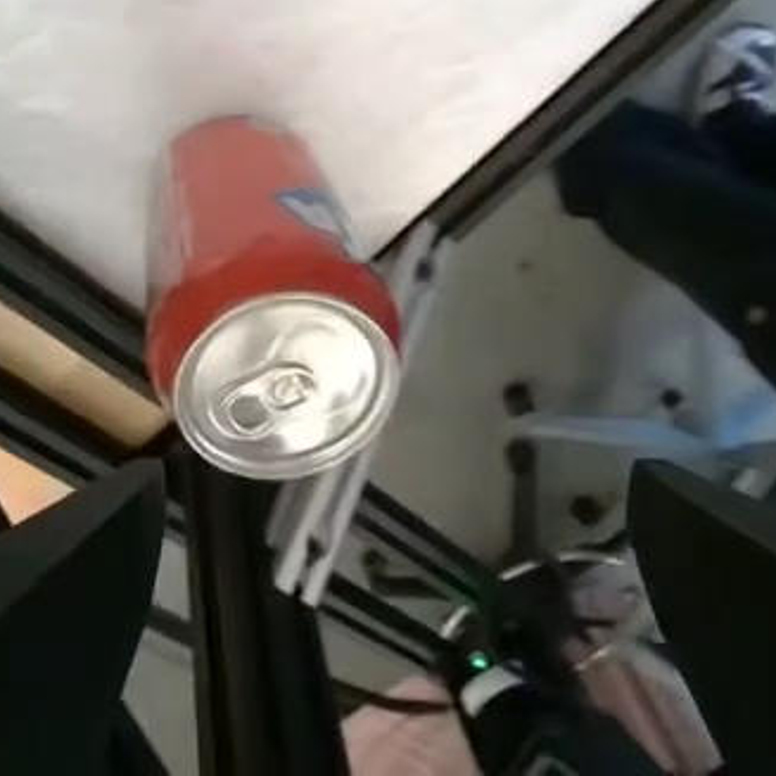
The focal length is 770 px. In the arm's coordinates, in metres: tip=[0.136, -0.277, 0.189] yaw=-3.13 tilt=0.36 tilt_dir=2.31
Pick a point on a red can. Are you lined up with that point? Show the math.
Red can: pixel (259, 302)
Where the gripper would land: (213, 90)
Error right in the image ≈ -0.005 m (measured in the arm's xy plane; from this camera angle, the point appears right of the landing spot)
Error up in the image ≈ -0.015 m
Image right, in the arm's axes = (cos(yaw), sin(yaw)) = (cos(-3.13), sin(-3.13)) = (-1.000, -0.012)
Image up, in the arm's axes = (-sin(yaw), cos(yaw)) = (0.012, -1.000)
Move = error right × image right + error up × image up = -0.005 × (-1.000, -0.012) + (-0.015) × (0.012, -1.000) = (0.005, 0.015) m
Goal = tip + move = (0.136, -0.277) + (0.005, 0.015) = (0.141, -0.262) m
Length of the move = √(0.005² + 0.015²) = 0.016 m
Lined up (within 0.02 m)? 0.016 < 0.02, so yes
